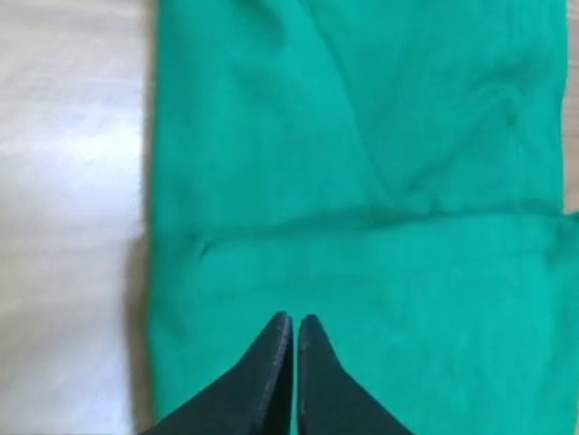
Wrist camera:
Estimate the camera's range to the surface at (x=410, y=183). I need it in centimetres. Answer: From where the picture was taken, the surface at (x=410, y=183) is about 29.4 centimetres away.
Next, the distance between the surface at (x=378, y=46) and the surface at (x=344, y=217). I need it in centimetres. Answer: The surface at (x=344, y=217) lies at a distance from the surface at (x=378, y=46) of about 7.6 centimetres.
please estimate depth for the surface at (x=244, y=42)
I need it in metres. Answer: The surface at (x=244, y=42) sits 0.249 metres from the camera.
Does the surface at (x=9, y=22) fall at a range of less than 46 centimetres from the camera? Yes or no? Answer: yes
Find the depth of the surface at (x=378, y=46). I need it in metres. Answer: The z-distance from the camera to the surface at (x=378, y=46) is 0.285 metres.
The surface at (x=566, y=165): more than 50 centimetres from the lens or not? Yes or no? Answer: no
